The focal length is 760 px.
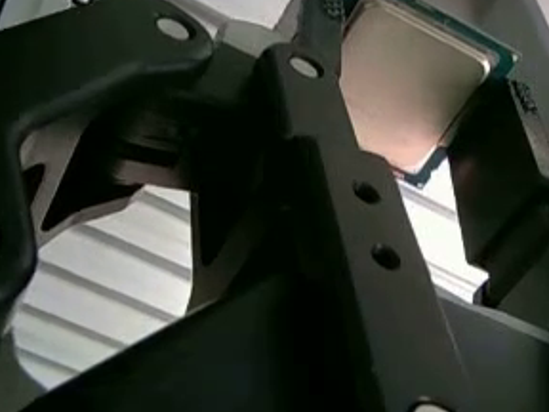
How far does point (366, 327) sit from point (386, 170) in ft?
0.09

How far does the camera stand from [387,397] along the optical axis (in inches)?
2.58

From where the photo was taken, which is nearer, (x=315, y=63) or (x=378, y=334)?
(x=378, y=334)

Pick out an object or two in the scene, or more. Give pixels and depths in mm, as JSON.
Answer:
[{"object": "cpu", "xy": [416, 86], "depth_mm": 144}]

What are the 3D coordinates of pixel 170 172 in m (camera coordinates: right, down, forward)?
(-0.015, -0.005, 0.111)

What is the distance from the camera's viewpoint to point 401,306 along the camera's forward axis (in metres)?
0.07

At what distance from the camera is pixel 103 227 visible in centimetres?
45.8

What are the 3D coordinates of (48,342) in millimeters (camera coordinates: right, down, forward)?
(-146, 87, 522)

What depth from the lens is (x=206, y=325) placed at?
75 millimetres

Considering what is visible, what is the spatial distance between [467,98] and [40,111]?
8.7cm

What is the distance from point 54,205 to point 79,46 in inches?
0.88

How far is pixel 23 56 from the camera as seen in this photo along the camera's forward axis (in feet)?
0.30

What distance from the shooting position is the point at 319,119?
99 millimetres

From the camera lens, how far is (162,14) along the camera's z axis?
0.11m

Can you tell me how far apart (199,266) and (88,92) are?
0.03 m

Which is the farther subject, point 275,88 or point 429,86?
point 429,86

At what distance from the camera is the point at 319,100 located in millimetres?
103

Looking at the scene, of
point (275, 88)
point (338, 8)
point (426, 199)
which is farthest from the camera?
point (426, 199)
